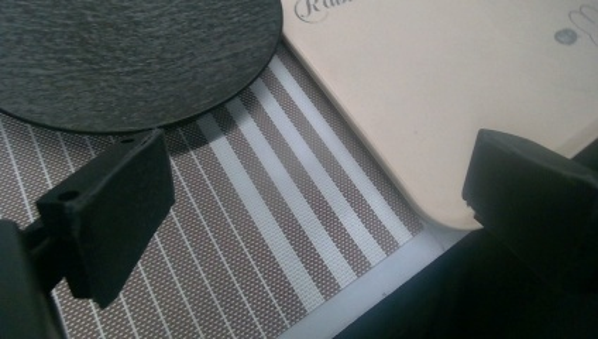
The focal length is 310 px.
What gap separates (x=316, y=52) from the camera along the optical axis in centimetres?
24.0

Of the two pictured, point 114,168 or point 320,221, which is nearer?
point 114,168

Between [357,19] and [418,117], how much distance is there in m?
0.106

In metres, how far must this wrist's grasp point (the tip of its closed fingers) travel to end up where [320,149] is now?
0.098

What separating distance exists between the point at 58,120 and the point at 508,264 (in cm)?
27.6

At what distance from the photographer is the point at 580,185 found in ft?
0.200

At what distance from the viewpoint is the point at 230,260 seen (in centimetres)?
16.6

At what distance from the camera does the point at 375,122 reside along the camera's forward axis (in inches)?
8.57

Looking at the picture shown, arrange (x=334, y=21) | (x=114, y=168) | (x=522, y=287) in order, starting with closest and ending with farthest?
(x=114, y=168) < (x=522, y=287) < (x=334, y=21)

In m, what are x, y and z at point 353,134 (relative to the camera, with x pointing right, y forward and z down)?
(0.038, 0.214, -0.024)

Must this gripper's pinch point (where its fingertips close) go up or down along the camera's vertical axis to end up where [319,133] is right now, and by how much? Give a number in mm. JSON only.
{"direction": "up", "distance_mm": 20}

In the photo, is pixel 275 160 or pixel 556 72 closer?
pixel 275 160

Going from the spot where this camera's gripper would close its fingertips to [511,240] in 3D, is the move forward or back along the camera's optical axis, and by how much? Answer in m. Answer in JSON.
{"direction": "back", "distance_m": 0.030}

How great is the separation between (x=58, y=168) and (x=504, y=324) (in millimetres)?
272

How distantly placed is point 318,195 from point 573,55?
0.290 m

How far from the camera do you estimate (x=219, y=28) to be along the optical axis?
0.726 feet

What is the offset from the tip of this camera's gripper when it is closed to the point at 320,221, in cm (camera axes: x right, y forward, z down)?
(0.8, 7.6, 3.5)

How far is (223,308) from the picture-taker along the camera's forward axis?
15.6 centimetres

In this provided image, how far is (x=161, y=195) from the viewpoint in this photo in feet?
0.273

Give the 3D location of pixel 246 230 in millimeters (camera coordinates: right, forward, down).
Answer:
(-30, 175, 35)

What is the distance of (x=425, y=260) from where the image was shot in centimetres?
18.3

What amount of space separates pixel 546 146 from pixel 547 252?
8.34 inches

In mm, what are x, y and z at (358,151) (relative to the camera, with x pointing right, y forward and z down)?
(41, 208, -12)

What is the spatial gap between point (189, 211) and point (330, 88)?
0.128 meters

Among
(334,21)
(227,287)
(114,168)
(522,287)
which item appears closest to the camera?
(114,168)

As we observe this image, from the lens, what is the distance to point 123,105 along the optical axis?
0.182 metres

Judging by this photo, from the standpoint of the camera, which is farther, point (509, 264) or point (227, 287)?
point (509, 264)
